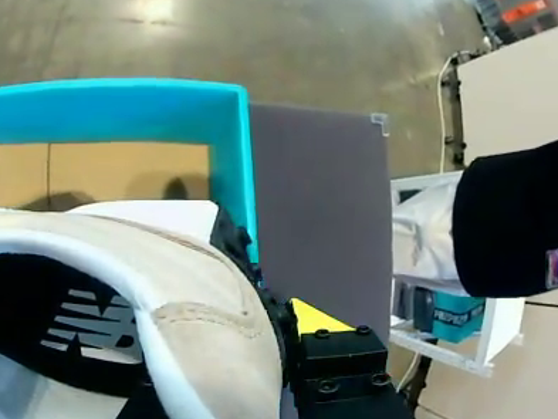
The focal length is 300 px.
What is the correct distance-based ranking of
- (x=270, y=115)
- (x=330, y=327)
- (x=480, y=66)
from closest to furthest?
(x=330, y=327), (x=270, y=115), (x=480, y=66)

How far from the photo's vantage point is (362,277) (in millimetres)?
483

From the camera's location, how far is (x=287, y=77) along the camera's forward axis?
1.323 m

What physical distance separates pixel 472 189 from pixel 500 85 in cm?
168.1

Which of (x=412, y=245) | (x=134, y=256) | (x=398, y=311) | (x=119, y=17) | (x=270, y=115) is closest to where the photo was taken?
(x=134, y=256)

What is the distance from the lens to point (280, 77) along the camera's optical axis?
1307mm

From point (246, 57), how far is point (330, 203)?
41.77 inches

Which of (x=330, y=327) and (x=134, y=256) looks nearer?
(x=134, y=256)

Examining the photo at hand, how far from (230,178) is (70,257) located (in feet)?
0.743

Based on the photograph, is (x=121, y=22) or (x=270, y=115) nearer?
(x=270, y=115)

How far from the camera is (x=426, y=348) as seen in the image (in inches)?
43.78

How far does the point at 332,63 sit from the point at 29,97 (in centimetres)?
152.3

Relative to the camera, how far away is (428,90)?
1.795m

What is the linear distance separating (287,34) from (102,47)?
89.5 centimetres

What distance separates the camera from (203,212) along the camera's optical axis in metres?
0.122

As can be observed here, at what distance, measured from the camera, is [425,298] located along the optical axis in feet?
4.032

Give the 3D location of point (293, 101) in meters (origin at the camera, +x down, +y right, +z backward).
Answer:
(-0.503, 0.069, -1.333)

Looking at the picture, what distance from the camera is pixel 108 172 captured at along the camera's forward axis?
12.52 inches

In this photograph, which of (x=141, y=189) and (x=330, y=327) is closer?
(x=330, y=327)

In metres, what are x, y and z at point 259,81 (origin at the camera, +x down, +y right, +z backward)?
(-0.576, -0.087, -1.261)

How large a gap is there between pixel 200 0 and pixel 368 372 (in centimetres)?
154.2

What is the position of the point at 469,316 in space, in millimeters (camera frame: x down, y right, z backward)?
(480, 839, -1065)

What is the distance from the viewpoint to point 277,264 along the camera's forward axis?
41.8 cm
